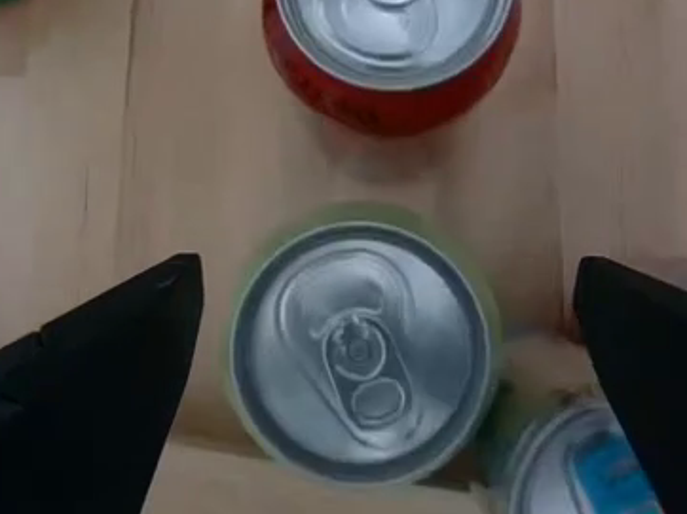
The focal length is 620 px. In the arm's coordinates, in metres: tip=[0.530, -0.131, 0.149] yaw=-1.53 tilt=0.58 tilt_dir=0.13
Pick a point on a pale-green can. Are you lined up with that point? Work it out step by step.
Pale-green can: pixel (365, 344)
Where the gripper would land: (394, 294)
Offset right in the picture ≈ -0.006 m
Offset up in the picture ≈ -0.011 m
Picture right, in the arm's axes = (cos(yaw), sin(yaw)) = (cos(-1.53), sin(-1.53)) = (0.041, -0.999)
Picture up, in the arm's axes = (-sin(yaw), cos(yaw)) = (0.999, 0.041)
Move = offset right * picture right + offset up * picture up = -0.006 * (0.041, -0.999) + (-0.011) * (0.999, 0.041) = (-0.011, 0.006) m
New position = tip + move = (0.530, -0.131) + (-0.011, 0.006) = (0.519, -0.125) m
Length of the move = sqrt((-0.011)^2 + 0.006^2) = 0.013 m
Lined up (within 0.02 m)? 0.013 < 0.02, so yes
